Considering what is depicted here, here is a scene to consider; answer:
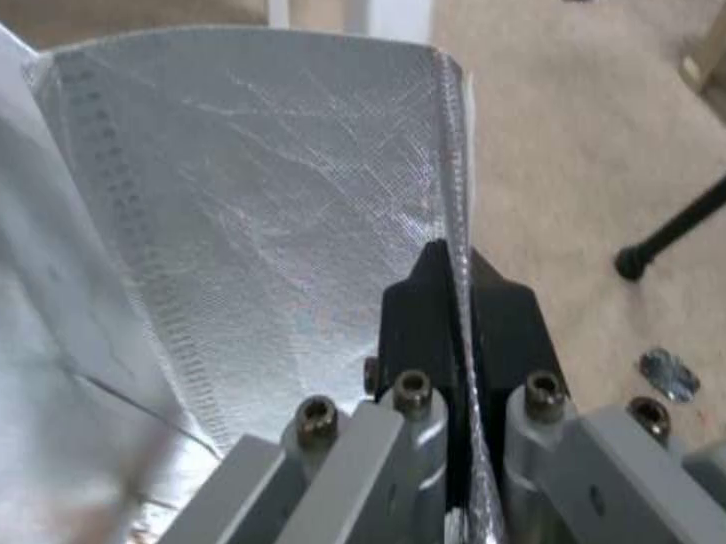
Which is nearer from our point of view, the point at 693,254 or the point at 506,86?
the point at 693,254

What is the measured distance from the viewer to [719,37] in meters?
0.74

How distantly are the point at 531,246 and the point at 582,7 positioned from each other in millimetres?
594

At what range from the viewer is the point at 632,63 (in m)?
0.78

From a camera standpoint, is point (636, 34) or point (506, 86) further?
point (636, 34)

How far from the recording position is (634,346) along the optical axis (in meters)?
0.43

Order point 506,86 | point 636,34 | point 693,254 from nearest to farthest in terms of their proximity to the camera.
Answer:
point 693,254 < point 506,86 < point 636,34

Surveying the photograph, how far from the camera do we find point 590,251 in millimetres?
496

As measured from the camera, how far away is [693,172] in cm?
59.4

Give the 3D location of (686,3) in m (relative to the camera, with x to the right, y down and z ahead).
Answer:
(0.703, -0.438, 0.979)

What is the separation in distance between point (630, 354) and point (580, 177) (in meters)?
0.21

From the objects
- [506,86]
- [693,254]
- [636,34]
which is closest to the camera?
[693,254]

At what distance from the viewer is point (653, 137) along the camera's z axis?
2.086ft

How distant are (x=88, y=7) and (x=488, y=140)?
2.037 ft

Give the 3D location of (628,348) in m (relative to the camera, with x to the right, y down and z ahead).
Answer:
(0.244, 0.053, 0.427)

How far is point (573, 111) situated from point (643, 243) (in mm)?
264

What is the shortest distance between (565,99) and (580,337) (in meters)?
0.36

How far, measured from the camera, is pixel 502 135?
625 mm

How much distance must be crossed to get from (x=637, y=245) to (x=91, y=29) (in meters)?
0.77

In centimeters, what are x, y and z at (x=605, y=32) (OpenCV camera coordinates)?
(44.2, -32.7, 83.8)

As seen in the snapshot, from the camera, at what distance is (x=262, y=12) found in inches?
31.71

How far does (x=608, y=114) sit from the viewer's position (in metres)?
0.67
